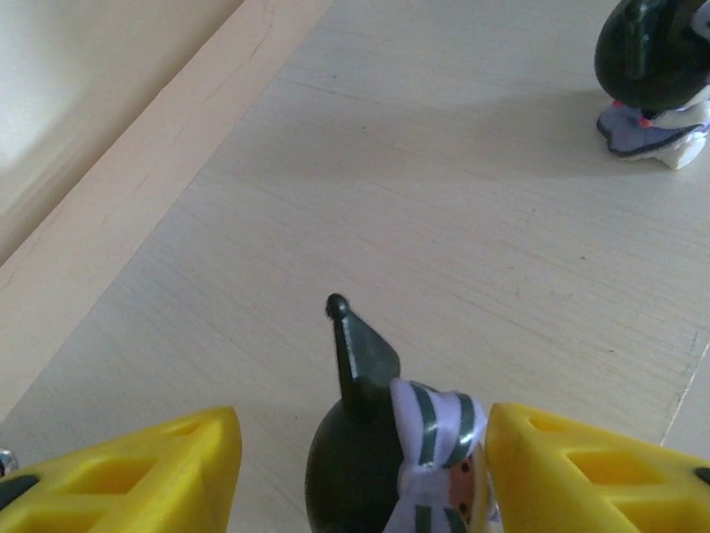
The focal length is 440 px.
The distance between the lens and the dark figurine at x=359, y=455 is 3.3 inches.
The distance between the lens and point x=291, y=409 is 5.4 inches.
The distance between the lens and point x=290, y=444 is 5.2 inches.
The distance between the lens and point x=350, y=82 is 7.6 inches.
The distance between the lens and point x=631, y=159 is 5.1 inches.
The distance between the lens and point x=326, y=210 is 6.5 inches.
